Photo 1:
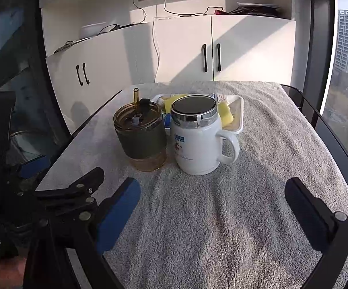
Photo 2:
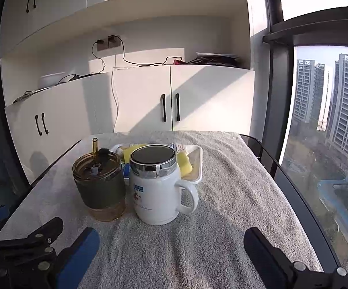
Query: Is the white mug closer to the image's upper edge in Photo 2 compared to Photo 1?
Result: No.
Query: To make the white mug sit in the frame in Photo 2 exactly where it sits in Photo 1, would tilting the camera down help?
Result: Yes.
